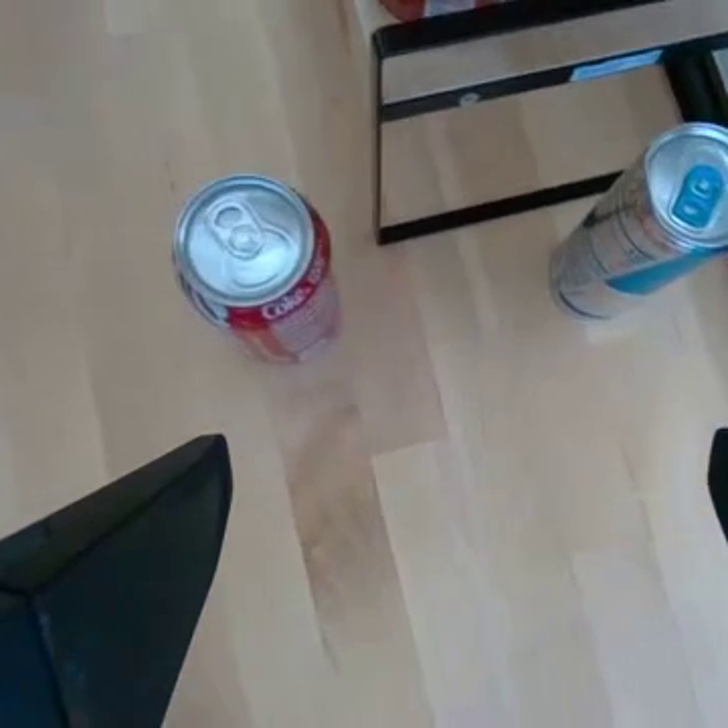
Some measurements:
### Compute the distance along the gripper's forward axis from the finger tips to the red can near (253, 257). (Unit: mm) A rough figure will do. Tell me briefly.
About 161 millimeters along the axis.

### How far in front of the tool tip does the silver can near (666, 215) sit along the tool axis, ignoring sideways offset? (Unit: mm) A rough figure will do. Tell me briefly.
168 millimeters or so.

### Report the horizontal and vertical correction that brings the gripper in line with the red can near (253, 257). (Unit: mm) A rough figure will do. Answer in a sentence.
Jog 72 millimeters to the left and 5 millimeters up.

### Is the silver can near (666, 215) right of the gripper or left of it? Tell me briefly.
Right for the silver can near (666, 215).

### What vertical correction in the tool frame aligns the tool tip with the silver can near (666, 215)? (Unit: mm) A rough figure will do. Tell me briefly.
About 20 millimeters up.

